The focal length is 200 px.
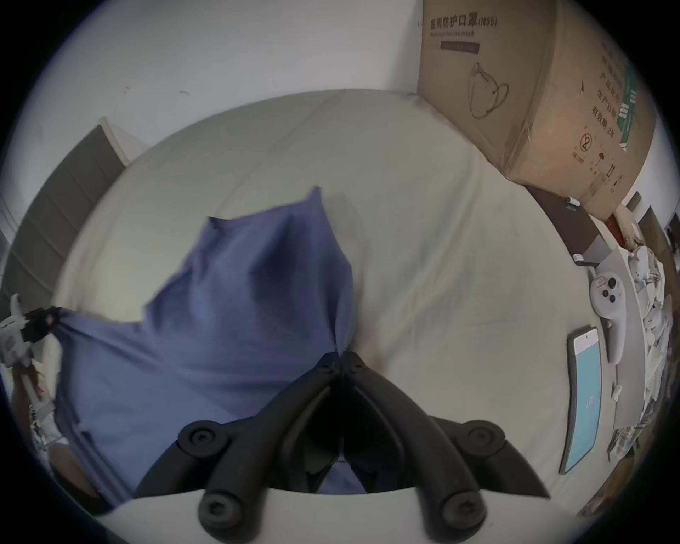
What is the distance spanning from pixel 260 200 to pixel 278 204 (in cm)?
2.5

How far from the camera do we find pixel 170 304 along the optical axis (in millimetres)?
150

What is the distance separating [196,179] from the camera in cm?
26.2

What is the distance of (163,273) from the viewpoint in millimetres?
169

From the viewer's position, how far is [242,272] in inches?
6.19

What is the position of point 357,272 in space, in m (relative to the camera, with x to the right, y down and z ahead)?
(0.014, 0.000, 0.156)

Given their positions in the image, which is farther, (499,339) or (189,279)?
(189,279)

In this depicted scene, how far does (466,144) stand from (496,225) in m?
0.230

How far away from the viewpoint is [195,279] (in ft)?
0.530

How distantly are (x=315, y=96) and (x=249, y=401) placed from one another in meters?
0.773

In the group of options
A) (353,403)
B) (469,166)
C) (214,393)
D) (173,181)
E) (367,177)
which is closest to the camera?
(353,403)

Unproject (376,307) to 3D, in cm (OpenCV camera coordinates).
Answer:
(2.6, 2.5, 14.2)

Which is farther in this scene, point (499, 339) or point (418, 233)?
point (418, 233)

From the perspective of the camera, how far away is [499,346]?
11.8 cm

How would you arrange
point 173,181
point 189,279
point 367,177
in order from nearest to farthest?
point 189,279
point 367,177
point 173,181

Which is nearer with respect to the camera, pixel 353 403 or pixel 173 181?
pixel 353 403

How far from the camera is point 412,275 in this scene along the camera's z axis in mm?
152

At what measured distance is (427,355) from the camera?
0.122 m

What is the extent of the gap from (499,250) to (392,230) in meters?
0.115

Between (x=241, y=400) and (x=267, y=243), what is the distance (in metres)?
0.129

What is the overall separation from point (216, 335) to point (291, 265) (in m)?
0.085

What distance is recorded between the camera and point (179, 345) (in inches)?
5.16

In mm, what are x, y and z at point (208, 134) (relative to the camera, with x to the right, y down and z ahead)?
(-380, -399, 409)
